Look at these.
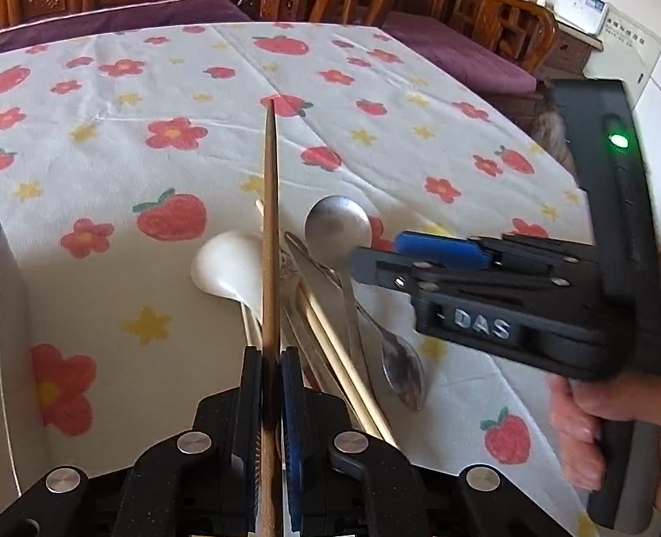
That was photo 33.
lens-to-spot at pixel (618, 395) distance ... 13.0 cm
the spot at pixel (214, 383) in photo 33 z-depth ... 20.3 cm
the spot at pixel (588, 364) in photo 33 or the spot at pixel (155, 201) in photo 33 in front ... the spot at pixel (588, 364) in photo 33
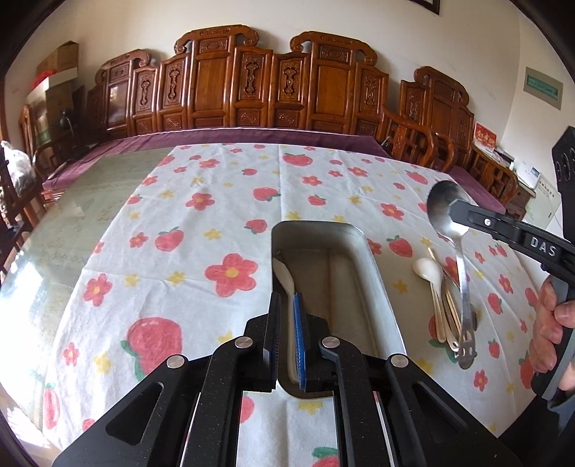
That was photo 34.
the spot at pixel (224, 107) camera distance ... 105.3 cm
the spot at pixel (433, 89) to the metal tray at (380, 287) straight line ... 156.3 cm
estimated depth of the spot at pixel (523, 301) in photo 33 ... 14.6 cm
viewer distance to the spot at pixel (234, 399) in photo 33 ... 9.7 cm
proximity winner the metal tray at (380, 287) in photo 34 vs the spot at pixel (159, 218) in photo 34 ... the metal tray at (380, 287) in photo 34
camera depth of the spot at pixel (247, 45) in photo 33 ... 50.9 cm
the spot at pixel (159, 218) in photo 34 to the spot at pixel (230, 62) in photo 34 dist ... 113.8 cm
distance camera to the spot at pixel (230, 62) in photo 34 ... 90.6 cm
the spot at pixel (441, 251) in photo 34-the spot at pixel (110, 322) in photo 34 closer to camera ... the spot at pixel (110, 322) in photo 34
